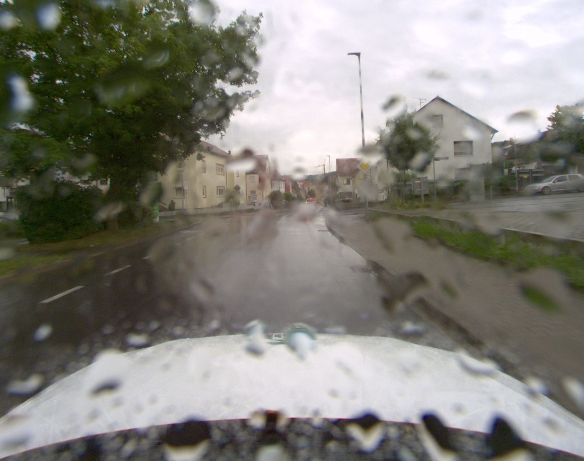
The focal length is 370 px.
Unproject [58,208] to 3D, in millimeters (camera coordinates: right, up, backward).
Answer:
(-7978, 757, -12238)

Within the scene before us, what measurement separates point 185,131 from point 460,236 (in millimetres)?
10073

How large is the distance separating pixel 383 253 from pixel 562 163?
3255cm

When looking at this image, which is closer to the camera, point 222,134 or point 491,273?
point 491,273

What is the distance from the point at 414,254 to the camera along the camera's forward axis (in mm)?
8766

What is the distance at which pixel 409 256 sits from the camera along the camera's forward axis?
27.8 feet

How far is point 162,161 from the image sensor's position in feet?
55.8

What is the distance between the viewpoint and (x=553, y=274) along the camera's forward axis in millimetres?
5643

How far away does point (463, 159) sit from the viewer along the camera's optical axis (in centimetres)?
3675

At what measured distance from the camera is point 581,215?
10310 mm

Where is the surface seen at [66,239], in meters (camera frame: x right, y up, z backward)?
(-7.83, -0.30, -12.53)

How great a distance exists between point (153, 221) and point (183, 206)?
20895 mm

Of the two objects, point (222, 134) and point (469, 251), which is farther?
point (222, 134)

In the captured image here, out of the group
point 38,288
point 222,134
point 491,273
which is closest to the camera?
point 491,273

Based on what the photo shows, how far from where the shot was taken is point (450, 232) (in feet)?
31.2

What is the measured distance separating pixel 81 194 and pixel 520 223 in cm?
1328

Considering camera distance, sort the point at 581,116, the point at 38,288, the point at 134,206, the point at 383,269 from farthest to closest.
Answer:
the point at 581,116 > the point at 134,206 > the point at 38,288 > the point at 383,269

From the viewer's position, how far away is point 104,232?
1346cm

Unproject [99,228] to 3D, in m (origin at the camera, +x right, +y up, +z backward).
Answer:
(-8.10, 0.12, -15.18)

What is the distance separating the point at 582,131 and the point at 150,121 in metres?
54.1

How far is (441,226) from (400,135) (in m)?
9.90

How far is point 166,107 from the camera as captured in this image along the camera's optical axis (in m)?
12.1

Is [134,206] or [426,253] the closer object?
[426,253]
